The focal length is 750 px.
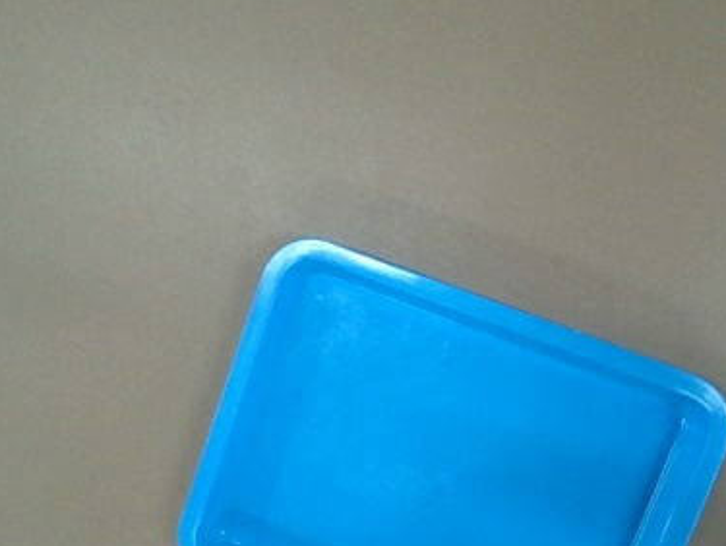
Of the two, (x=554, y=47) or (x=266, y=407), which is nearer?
(x=554, y=47)

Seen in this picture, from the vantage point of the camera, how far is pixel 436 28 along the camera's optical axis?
1.742ft

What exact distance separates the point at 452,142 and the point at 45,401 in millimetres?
365

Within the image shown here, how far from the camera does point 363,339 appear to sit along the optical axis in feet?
1.771

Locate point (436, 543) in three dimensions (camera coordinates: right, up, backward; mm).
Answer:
(54, -198, -535)

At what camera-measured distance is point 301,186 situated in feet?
1.795

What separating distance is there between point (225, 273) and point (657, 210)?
309 mm

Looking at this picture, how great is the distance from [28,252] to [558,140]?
0.400 meters

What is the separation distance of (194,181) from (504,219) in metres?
0.226

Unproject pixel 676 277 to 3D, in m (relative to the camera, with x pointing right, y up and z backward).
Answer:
(0.216, -0.003, -0.506)

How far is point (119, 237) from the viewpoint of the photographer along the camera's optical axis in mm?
570

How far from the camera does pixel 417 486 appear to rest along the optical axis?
53.6 cm

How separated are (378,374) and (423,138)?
170 millimetres

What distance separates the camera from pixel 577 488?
1.699 ft

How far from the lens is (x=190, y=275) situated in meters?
0.562

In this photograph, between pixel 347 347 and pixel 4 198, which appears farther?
pixel 4 198

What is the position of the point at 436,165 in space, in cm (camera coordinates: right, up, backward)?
(5.2, 7.4, -53.2)

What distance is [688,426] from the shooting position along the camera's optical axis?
1.634 feet

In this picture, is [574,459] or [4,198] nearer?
[574,459]

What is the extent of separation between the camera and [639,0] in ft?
1.670

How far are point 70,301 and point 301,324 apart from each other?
7.06 inches
